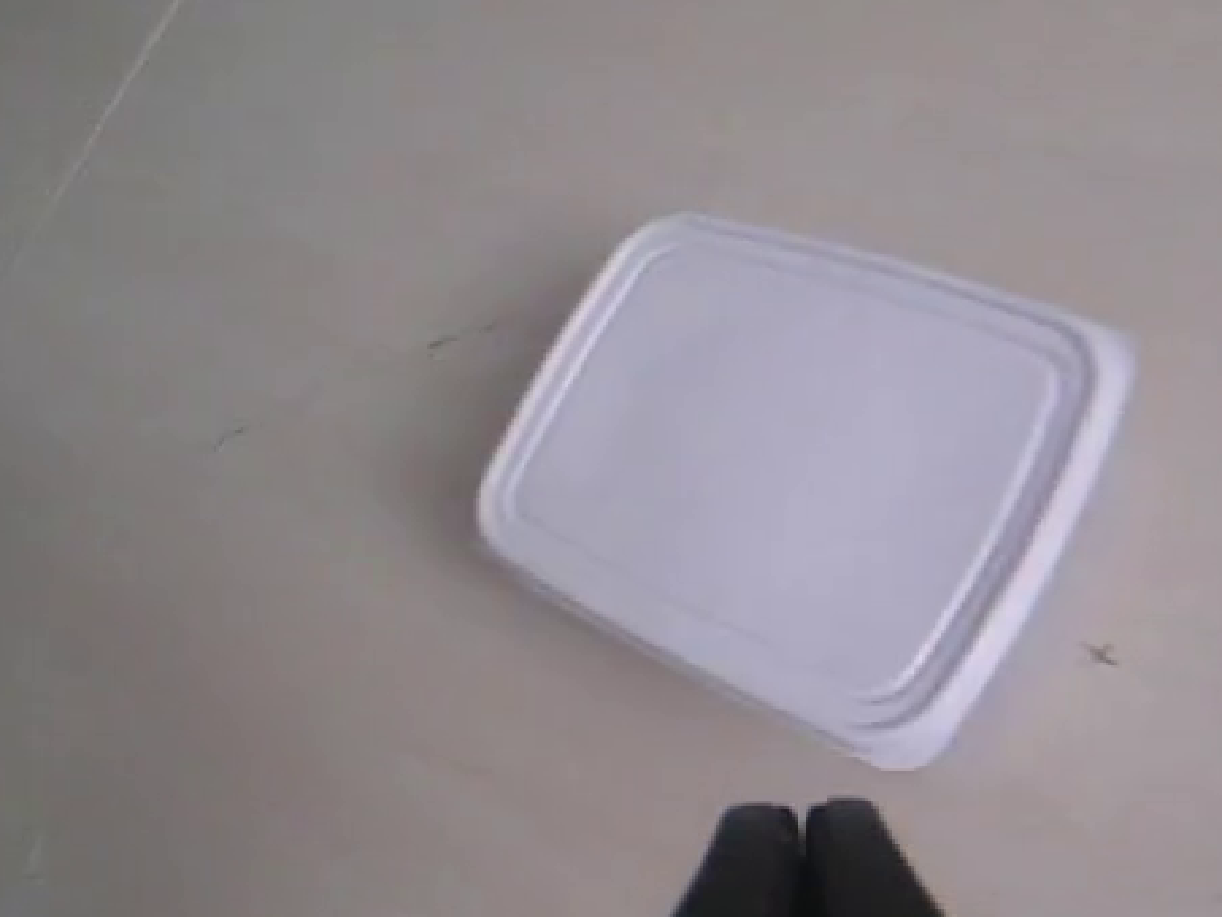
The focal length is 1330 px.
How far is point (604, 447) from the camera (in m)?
0.410
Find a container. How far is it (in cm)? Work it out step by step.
Position in the image: (796, 480)
Endpoints: (693, 669), (904, 264)
Size in pixels = √((904 - 693)² + (669 - 264)²) = 457 px
True size ≈ 13.4 cm
Distance from the camera = focal length × true size / size in pixels = 1330 × 13.4 / 457 = 39.0 cm
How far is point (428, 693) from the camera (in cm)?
49.8
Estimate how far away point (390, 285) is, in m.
0.602
